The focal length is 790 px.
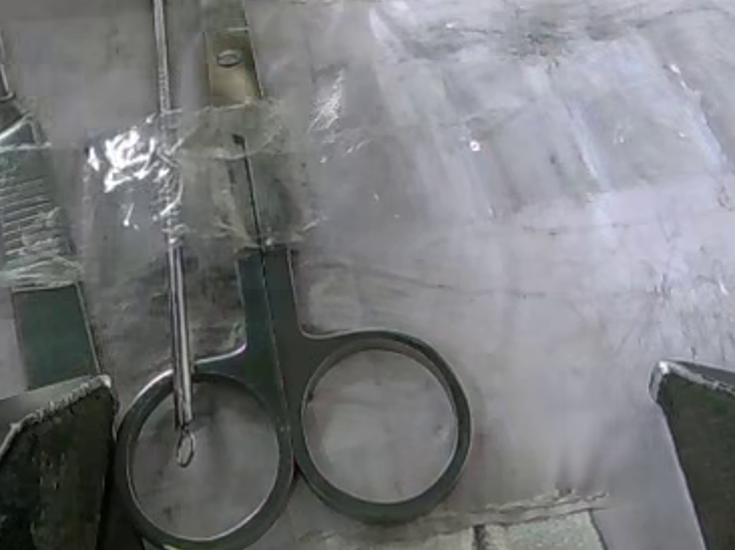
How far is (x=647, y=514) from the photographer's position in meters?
0.094

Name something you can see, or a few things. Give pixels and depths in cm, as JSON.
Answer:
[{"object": "blue surgical instrument pack", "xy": [352, 271], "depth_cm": 11.7}, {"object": "thin probe", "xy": [169, 221], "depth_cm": 12.3}]

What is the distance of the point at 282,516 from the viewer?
0.312 ft

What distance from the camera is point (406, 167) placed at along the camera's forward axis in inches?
5.14

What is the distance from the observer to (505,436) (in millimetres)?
101

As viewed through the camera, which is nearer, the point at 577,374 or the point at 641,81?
the point at 577,374

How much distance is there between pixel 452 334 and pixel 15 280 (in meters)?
0.067

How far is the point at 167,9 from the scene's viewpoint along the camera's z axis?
15.9 centimetres

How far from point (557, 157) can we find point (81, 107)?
0.083 m

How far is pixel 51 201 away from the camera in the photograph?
0.127 m

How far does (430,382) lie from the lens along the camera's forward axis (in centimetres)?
10.6

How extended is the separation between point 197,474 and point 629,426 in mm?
56

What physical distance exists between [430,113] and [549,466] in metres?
0.066

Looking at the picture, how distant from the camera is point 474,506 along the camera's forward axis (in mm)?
95

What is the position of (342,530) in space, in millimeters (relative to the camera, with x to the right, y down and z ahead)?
(-3, 31, 94)

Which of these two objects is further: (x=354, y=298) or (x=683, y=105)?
(x=683, y=105)

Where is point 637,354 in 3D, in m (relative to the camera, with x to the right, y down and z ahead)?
(0.036, 0.011, 0.108)

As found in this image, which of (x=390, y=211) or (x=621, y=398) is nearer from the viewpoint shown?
(x=621, y=398)
